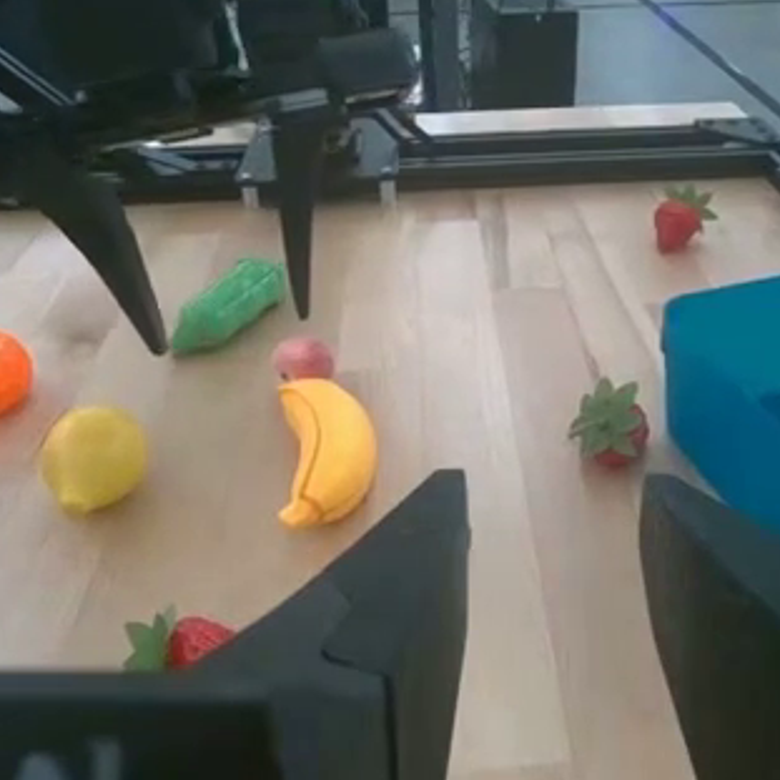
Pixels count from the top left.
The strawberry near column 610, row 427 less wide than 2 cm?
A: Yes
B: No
B
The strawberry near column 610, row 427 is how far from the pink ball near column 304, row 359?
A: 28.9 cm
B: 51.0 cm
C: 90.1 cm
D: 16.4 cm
D
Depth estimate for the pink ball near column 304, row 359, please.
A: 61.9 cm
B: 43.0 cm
B
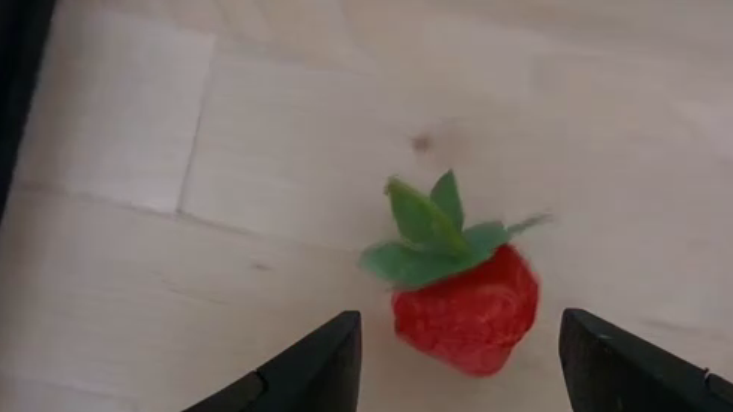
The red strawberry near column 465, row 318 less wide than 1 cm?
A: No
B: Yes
A
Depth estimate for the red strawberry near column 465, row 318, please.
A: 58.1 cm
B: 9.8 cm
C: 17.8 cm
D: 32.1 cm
B
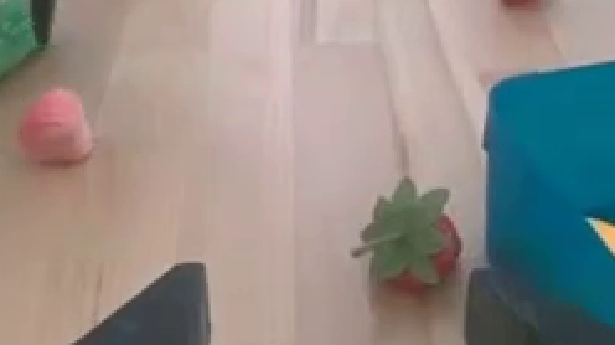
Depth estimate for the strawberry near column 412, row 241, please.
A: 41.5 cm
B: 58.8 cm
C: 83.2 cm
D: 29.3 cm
D
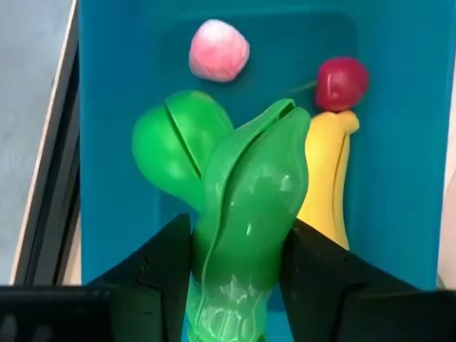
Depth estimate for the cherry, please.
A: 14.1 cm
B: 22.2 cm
A
